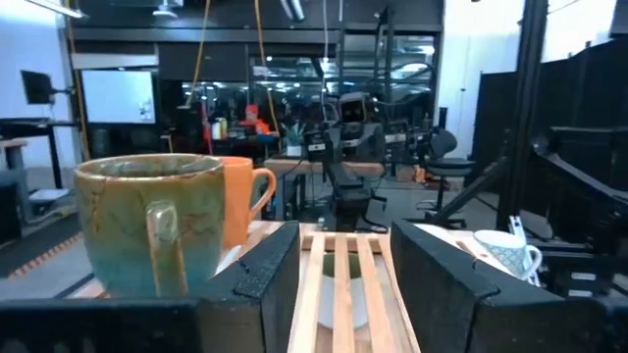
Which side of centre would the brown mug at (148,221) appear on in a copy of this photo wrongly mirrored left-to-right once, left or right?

right

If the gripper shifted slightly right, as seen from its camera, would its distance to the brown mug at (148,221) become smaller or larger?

larger

